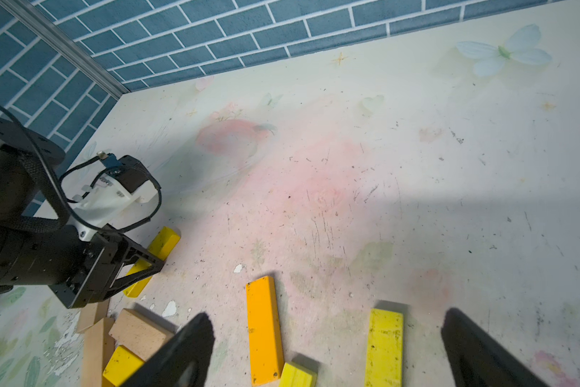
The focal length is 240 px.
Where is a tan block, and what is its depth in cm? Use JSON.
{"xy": [143, 336], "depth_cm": 28.6}
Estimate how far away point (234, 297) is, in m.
0.290
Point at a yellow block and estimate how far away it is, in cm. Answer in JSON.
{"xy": [266, 360], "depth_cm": 23.2}
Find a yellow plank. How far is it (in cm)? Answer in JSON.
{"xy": [386, 324], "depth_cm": 21.6}
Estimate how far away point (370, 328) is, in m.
0.218
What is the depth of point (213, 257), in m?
0.328
